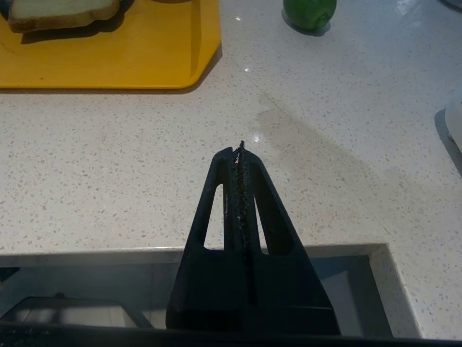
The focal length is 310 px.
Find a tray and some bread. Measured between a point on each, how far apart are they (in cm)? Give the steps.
Tray: pixel (147, 49), depth ~ 40.5 cm
Bread: pixel (36, 15), depth ~ 38.4 cm
Difference in the image plane ~ 14.2 cm
Depth difference = 40.5 - 38.4 = 2.1 cm
Total distance = sqrt(difference in the image plane**2 + depth difference**2) = sqrt(14.2**2 + 2.1**2) = 14.4 cm
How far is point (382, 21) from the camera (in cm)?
45.8
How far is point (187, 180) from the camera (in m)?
0.305
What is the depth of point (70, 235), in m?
0.273
